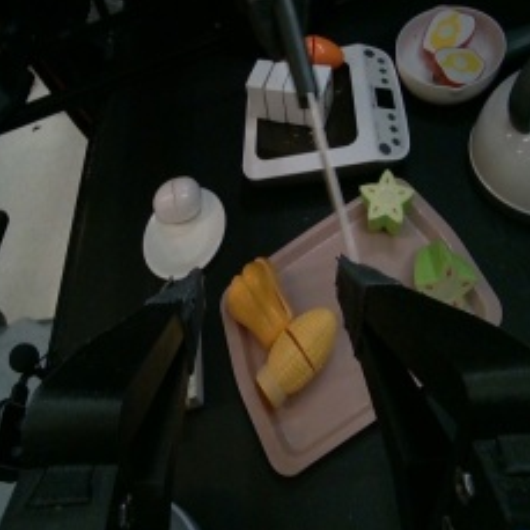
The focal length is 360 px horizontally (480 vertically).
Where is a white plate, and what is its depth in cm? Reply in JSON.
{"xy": [170, 248], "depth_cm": 40.0}
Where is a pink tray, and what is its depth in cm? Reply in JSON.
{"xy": [336, 406], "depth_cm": 29.4}
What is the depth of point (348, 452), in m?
0.28
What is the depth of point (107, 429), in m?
0.07
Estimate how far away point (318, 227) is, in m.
0.36
